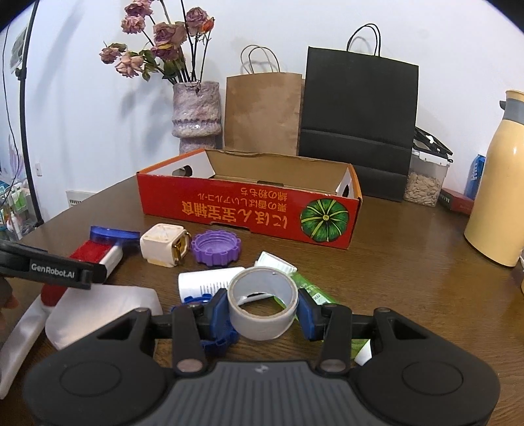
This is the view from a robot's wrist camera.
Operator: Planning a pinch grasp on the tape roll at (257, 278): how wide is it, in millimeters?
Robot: about 36 mm
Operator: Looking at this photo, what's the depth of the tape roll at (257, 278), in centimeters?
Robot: about 14.9 cm
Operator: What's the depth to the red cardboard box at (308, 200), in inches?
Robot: about 11.1 in
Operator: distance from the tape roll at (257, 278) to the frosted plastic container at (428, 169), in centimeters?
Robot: about 52.2 cm
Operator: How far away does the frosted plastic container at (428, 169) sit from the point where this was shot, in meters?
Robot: about 0.452 m
